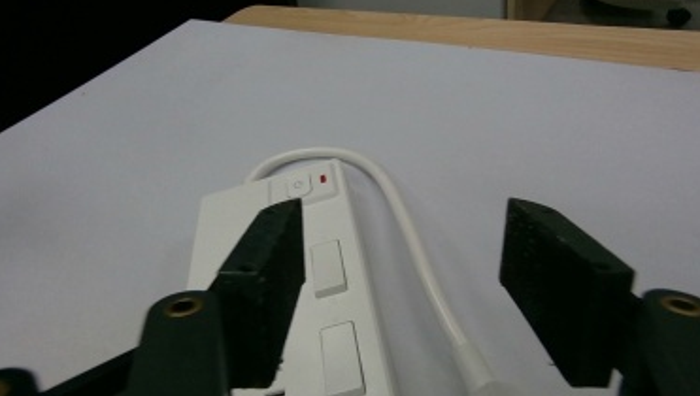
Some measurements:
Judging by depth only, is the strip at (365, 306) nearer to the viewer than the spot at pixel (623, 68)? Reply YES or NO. YES
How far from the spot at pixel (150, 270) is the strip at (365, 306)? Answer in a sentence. The distance is about 5.8 inches.
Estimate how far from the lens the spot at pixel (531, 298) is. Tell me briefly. About 3.4 inches from the camera.
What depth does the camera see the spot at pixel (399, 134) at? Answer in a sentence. Its depth is about 11.0 inches.
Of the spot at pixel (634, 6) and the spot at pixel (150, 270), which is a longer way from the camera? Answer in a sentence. The spot at pixel (634, 6) is further.
